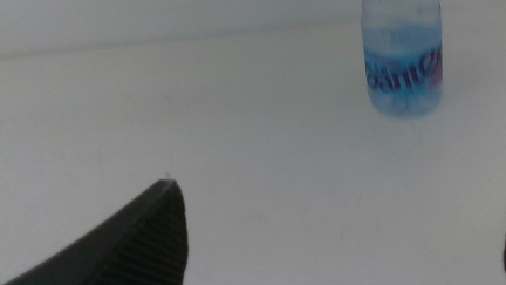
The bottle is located 295 millimeters from the end effector's fingertips.
